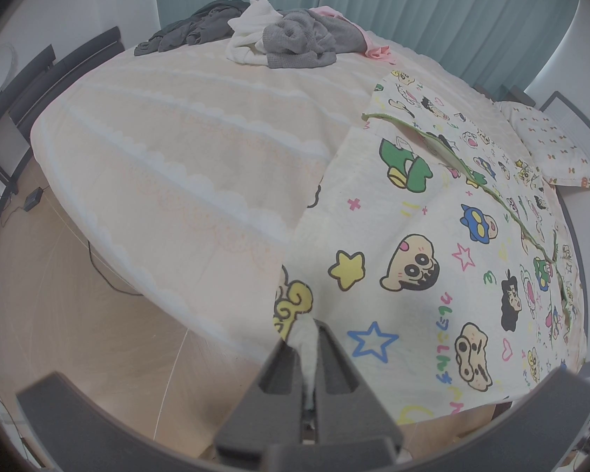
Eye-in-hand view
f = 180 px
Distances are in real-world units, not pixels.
The direct distance between point (237,378) and point (213,267) works out to 51.0 cm.
Depth comparison of point (316,171) and point (237,378): the farther is point (237,378).
Measured in 3D, the distance from point (162,167) to point (174,224) is 5.5 cm.
Judging by eye, point (174,224) is 11.2 cm from the camera.
The z-distance from the camera to point (162,167) is 12.4 cm.
